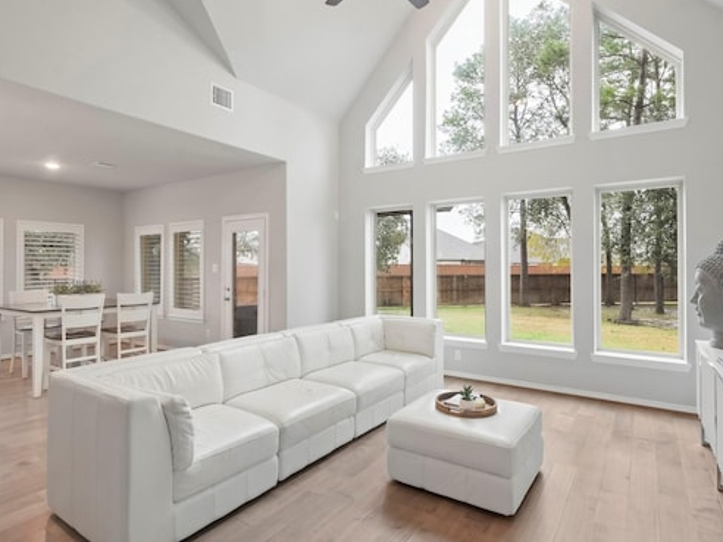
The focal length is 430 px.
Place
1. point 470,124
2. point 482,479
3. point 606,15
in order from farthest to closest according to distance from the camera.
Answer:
point 470,124 → point 606,15 → point 482,479

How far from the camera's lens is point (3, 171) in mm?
6167

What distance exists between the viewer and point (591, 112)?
4419 mm

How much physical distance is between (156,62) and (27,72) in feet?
3.60

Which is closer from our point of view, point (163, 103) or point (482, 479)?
point (482, 479)

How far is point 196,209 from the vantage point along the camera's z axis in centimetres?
674

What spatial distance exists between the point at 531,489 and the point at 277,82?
4.93 meters

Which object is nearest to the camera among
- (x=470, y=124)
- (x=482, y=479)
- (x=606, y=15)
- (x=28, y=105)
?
(x=482, y=479)

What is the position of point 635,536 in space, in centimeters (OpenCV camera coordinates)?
(140, 135, 216)

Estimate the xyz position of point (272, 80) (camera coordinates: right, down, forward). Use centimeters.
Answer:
(-107, -231, 514)

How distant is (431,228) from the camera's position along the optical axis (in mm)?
5561

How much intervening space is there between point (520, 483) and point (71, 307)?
4720 mm

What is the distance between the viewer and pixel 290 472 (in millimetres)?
2700

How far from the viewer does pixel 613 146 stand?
14.1ft

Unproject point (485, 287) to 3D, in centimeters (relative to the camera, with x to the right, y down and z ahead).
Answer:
(149, 19, 508)

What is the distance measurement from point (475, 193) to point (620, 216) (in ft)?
5.07

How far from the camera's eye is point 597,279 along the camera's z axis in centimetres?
445

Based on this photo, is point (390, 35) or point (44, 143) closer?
point (44, 143)

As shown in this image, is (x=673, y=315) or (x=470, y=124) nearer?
(x=673, y=315)

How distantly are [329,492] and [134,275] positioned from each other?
653 centimetres

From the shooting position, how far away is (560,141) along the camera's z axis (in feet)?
14.9

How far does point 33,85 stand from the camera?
3287 mm

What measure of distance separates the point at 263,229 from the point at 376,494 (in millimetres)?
4010
